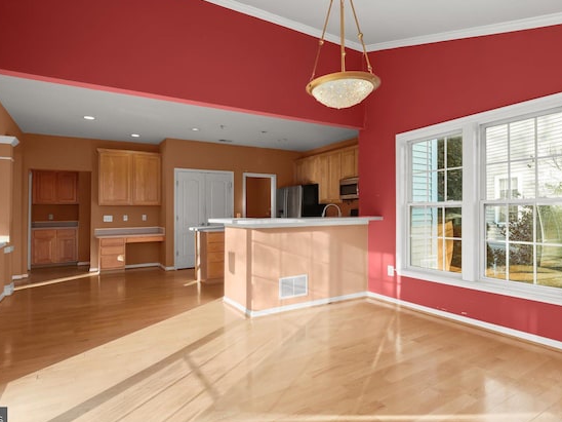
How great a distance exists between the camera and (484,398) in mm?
2213

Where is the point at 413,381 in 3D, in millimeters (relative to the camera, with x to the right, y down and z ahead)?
(922, 1188, 2399)

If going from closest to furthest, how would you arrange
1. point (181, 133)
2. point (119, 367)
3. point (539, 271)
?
point (119, 367) < point (539, 271) < point (181, 133)

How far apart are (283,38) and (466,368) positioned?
3.65m

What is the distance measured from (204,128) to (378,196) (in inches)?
130

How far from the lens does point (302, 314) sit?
3900 millimetres

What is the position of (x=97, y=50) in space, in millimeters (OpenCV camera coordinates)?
(-1577, -1377, 2818)

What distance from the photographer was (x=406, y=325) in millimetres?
3566

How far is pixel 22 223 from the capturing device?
5767 mm

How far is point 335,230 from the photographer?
4420mm

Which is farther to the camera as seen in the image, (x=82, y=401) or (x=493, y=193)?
(x=493, y=193)

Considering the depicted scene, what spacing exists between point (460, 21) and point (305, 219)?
8.42 ft

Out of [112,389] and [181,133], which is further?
[181,133]

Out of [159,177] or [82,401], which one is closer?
[82,401]

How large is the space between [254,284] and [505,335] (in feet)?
8.23

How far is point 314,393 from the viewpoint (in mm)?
2213

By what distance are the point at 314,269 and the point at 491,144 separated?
233cm

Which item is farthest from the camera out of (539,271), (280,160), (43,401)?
(280,160)

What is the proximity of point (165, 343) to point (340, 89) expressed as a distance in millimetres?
2586

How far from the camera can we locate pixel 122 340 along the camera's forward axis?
3.06 meters

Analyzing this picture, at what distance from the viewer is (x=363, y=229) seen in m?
4.72

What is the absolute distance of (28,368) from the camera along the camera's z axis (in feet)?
8.13

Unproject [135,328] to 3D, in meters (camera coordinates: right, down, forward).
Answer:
(-1.49, 1.20, 3.38)
